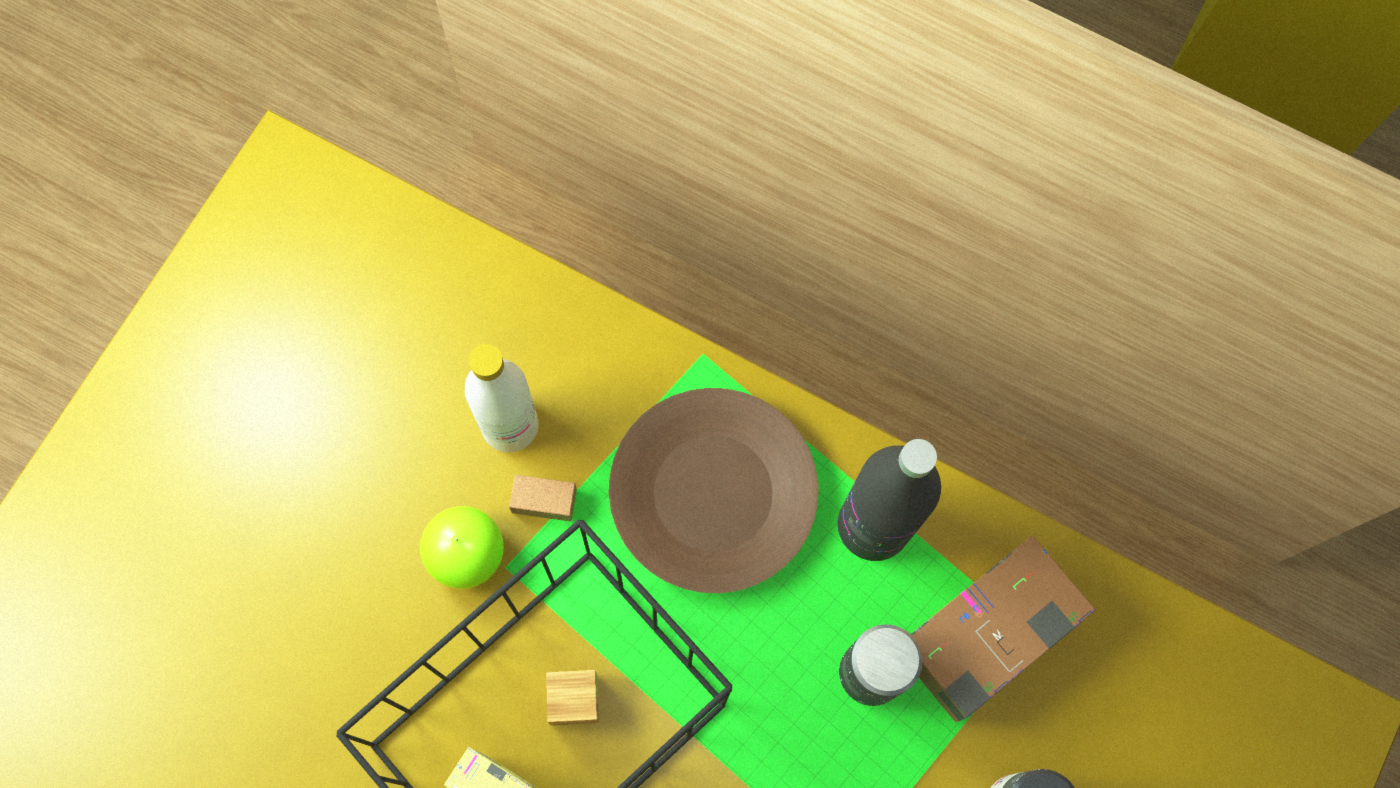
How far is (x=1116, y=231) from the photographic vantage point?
1702mm

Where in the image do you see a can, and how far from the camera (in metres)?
(880, 665), 1.479 metres

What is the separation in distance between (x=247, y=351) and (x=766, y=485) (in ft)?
1.846

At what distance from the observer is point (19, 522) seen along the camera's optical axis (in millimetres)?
1624

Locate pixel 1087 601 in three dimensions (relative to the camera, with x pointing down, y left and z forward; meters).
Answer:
(0.202, -0.378, 1.557)

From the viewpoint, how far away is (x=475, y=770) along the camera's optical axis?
141.1 cm

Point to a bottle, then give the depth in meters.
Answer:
(500,400), 1.499 meters

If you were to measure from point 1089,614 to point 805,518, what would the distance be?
29.3cm

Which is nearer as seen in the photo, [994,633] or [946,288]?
[994,633]

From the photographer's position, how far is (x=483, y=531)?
1.562 m

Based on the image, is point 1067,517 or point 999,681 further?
point 1067,517

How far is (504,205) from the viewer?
8.232ft

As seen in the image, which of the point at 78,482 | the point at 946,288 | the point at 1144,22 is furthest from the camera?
the point at 1144,22

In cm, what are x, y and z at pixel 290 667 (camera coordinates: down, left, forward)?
(27.2, 40.8, 159.0)

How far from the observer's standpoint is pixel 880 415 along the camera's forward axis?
2429mm

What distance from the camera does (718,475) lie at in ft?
5.400

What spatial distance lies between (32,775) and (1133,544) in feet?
5.072

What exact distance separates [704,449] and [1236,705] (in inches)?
23.35

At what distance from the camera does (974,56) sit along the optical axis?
5.034ft
